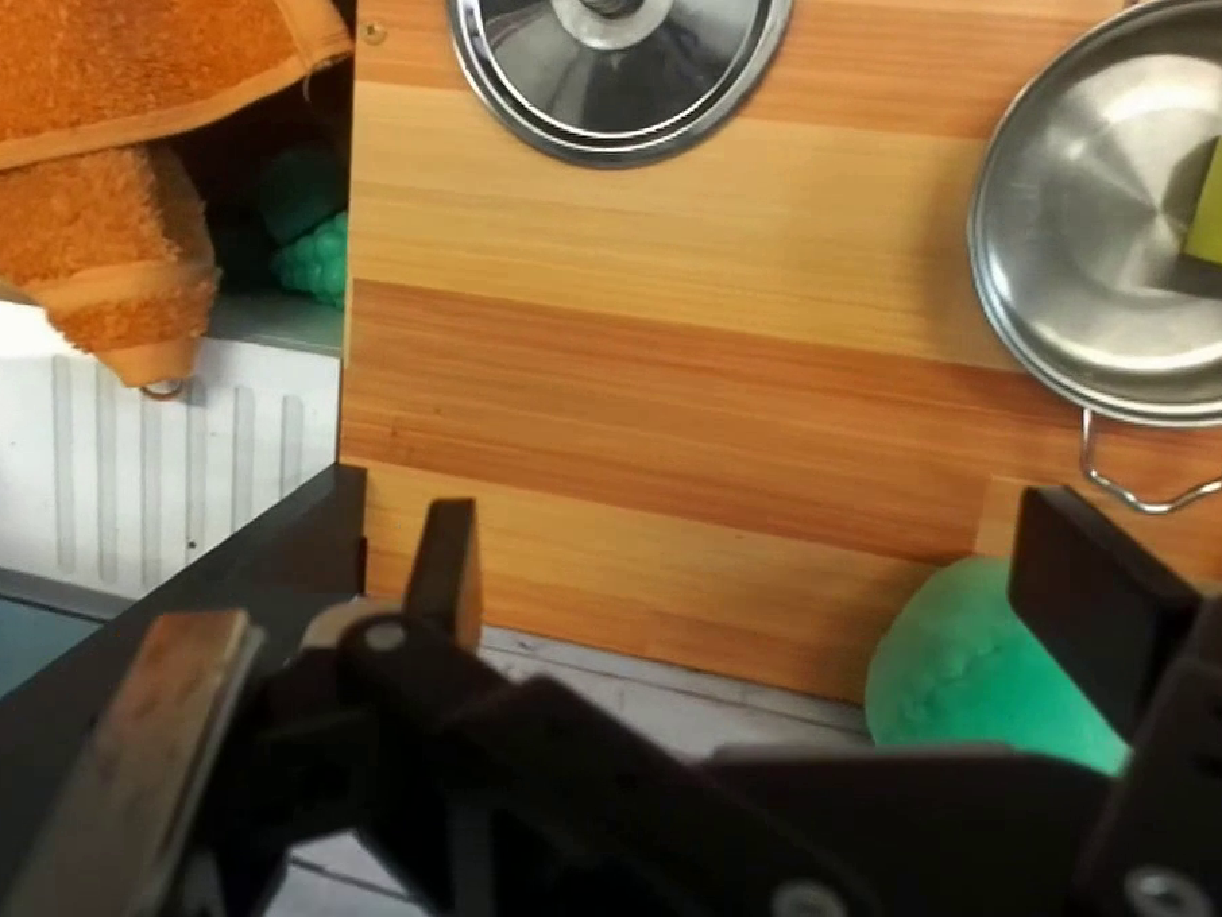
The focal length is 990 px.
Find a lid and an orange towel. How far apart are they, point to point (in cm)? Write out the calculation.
Lid: at (615, 35), depth: about 31.4 cm
Orange towel: at (10, 58), depth: about 30.3 cm
Offset in the image plane: about 18.6 cm
Depth offset = 31.4 - 30.3 = 1.1 cm
Distance = sqrt(offset in the image plane^2 + depth offset^2) = sqrt(18.6^2 + 1.1^2) = 18.6 cm
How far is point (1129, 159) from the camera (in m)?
0.29
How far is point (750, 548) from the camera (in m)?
0.36
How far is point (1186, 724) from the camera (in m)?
0.09
